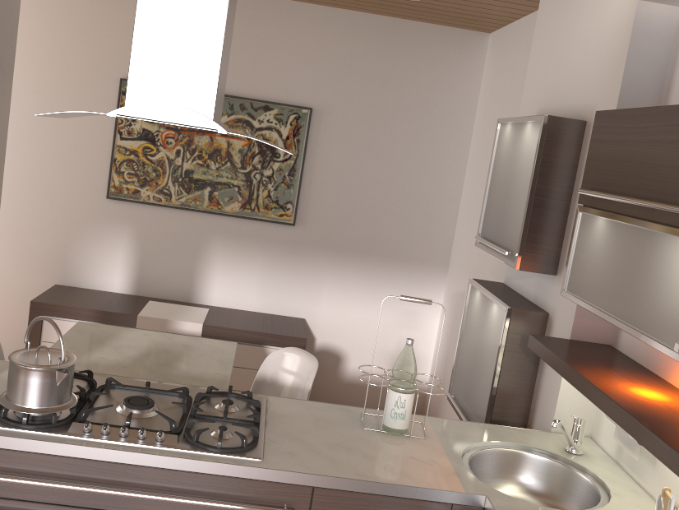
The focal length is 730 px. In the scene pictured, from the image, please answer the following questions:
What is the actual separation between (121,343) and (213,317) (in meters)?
1.31

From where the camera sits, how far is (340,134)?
4.89 meters

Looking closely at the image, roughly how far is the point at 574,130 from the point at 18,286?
379 centimetres

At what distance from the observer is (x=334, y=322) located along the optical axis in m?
5.10

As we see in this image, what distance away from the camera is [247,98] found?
4.79m

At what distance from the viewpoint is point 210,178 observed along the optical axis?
486cm

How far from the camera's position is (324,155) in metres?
4.91

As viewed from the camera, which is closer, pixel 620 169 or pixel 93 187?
pixel 620 169

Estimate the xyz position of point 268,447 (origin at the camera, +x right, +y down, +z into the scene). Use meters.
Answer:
(-0.21, 0.57, 2.18)

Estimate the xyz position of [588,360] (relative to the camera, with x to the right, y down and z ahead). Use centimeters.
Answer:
(80, 34, 239)

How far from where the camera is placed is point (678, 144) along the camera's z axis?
1.81 m

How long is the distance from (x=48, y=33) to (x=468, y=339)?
10.9ft

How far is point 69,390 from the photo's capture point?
2.12 m

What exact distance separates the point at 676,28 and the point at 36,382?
2348 mm

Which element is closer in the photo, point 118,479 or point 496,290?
point 118,479

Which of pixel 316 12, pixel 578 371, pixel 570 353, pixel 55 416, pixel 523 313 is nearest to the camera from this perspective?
pixel 55 416

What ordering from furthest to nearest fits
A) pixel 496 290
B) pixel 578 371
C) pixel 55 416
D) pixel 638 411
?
1. pixel 496 290
2. pixel 578 371
3. pixel 55 416
4. pixel 638 411

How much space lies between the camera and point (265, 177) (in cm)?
489

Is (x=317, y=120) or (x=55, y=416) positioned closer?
(x=55, y=416)

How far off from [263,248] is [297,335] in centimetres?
72

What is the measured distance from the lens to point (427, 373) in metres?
5.21

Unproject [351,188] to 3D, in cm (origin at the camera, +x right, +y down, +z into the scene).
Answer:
(8, -45, 496)

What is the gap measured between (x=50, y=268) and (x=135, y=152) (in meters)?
0.98
